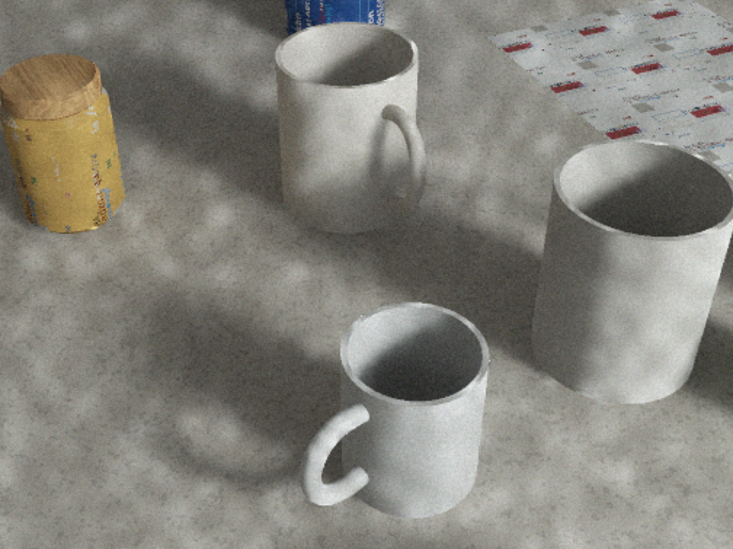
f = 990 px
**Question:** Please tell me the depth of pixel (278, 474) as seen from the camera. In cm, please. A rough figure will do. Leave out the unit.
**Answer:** 51

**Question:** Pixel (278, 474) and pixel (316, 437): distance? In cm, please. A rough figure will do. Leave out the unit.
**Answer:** 8

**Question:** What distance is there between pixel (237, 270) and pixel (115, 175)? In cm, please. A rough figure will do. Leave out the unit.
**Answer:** 11

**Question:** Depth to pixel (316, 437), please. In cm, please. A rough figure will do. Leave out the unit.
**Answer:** 44

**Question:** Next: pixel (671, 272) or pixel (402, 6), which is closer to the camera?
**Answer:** pixel (671, 272)

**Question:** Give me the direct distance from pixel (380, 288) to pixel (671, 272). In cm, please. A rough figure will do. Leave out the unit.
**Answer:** 19

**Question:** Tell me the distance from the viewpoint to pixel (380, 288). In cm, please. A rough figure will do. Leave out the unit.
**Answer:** 62

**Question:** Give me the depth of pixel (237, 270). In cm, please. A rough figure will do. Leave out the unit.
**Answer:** 63

